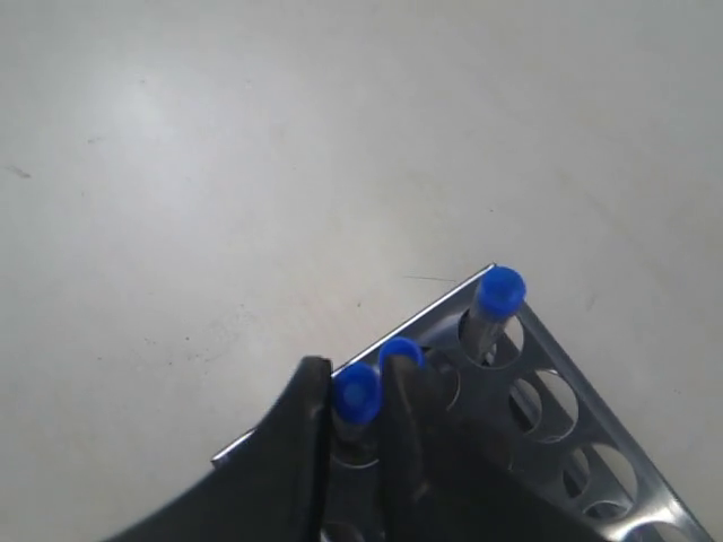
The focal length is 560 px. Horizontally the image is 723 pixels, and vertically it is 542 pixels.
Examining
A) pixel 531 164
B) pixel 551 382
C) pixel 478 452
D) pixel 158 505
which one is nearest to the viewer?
pixel 478 452

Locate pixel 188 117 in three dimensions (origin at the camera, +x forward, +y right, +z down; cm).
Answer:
(30.0, -9.2, -7.0)

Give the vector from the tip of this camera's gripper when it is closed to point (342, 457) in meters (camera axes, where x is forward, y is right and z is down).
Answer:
(0.041, -0.004, 0.029)

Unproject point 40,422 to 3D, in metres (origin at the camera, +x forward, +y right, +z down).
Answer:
(0.256, -0.146, 0.080)

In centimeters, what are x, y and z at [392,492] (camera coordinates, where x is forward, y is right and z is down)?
(9.7, 0.6, 4.2)

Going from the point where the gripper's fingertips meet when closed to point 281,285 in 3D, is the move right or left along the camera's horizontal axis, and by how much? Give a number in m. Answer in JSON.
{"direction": "left", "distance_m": 0.037}

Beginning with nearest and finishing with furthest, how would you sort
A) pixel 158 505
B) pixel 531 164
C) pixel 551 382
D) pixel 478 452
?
pixel 478 452, pixel 551 382, pixel 158 505, pixel 531 164

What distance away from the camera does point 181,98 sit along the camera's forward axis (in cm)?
30.3

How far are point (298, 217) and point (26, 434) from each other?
15.8cm

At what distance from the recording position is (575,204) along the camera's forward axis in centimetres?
27.6

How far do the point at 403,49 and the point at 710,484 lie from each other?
253 mm

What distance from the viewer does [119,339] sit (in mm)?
266

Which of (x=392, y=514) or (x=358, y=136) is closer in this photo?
(x=392, y=514)

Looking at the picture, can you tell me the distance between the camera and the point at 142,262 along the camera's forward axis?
276mm

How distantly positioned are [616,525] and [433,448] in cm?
11.4

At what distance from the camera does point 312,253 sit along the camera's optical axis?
27.4cm

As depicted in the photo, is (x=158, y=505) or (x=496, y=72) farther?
(x=496, y=72)

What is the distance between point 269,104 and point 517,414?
0.674 ft

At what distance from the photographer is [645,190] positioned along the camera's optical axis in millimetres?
276

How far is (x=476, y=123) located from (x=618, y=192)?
0.256 feet

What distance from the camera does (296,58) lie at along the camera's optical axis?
0.308m

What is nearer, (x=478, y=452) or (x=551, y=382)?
(x=478, y=452)

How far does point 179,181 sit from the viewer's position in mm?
289

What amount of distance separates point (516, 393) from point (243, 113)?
205mm

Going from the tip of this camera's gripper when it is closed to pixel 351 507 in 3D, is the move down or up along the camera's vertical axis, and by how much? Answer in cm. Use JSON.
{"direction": "down", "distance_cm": 4.4}

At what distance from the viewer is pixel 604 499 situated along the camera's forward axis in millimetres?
165

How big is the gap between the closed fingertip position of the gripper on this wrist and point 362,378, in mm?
10
